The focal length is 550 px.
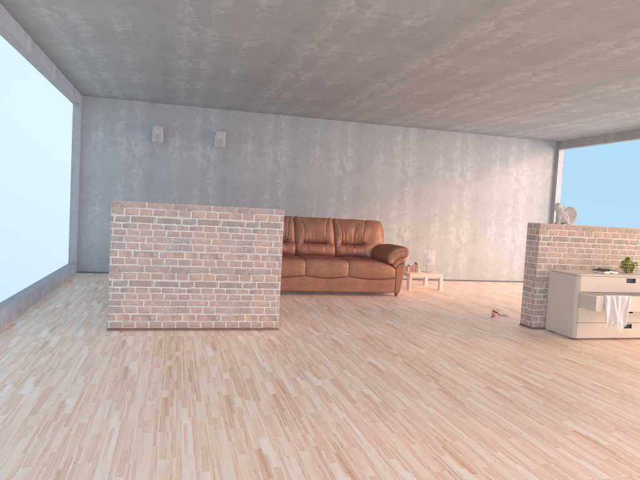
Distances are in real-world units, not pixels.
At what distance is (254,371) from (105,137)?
5.44 meters

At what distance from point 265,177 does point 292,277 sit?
2.17m

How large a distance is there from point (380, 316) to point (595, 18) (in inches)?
129

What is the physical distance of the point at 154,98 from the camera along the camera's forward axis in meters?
7.60

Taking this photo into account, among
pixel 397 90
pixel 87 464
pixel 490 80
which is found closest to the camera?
pixel 87 464

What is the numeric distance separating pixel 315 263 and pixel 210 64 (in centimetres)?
265

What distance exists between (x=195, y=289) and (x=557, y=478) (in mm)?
3153

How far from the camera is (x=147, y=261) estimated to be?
4.55 metres

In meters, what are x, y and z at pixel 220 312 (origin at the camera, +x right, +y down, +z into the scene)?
(-0.84, 0.62, 4.73)

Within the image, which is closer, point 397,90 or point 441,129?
point 397,90

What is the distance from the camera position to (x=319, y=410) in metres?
2.97

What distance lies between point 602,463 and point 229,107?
6705 millimetres

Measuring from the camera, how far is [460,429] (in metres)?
2.81

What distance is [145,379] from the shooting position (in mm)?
3337

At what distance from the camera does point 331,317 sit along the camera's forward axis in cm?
555

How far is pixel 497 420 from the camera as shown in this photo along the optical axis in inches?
117

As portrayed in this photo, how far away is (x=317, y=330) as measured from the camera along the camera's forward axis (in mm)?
4914

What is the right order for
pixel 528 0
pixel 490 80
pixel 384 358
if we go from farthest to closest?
1. pixel 490 80
2. pixel 384 358
3. pixel 528 0

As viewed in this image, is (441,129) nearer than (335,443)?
No

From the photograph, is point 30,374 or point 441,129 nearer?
point 30,374

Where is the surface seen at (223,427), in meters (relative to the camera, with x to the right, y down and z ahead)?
(-0.47, 0.91, 2.68)

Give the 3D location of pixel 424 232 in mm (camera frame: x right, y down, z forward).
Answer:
(1714, -118, 9129)

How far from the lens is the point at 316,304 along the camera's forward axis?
20.6ft
